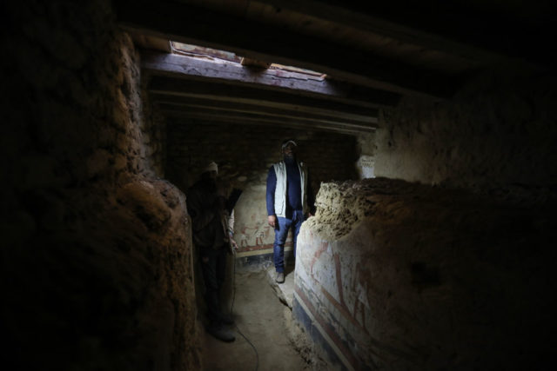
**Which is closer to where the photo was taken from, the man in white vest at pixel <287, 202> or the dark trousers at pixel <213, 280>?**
the dark trousers

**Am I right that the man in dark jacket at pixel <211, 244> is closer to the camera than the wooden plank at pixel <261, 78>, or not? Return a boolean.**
false

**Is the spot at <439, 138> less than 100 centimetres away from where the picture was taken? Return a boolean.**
false

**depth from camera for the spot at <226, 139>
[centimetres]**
397.7 centimetres

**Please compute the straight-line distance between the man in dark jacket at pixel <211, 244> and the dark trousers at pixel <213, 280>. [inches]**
14.5 inches

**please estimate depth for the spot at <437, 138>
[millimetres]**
2341 millimetres

